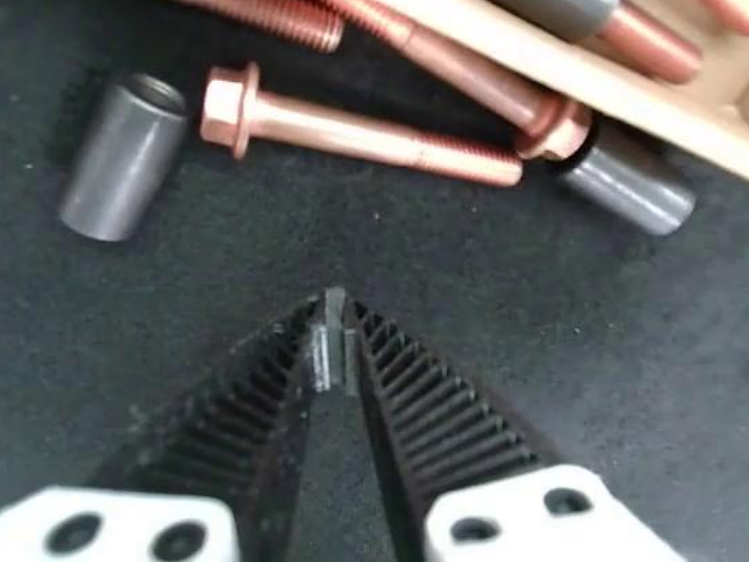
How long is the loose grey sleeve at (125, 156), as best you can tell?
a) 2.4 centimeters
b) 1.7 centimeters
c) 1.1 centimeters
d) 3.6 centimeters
d)
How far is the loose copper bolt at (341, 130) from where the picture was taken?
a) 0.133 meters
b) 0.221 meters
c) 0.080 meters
a)
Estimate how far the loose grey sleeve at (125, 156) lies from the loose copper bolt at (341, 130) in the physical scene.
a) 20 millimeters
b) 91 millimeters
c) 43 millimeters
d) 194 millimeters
c)
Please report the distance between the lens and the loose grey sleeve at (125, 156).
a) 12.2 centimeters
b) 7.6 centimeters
a)
